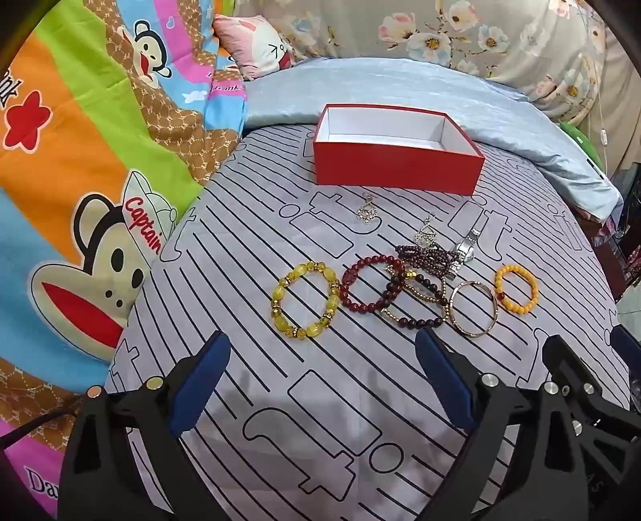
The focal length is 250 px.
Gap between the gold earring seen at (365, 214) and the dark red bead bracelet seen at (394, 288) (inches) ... 2.4
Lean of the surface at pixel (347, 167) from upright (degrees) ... 1
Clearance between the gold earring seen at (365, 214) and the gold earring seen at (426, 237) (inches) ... 2.1
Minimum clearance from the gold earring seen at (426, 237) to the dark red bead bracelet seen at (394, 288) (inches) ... 1.9
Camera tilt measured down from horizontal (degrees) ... 53
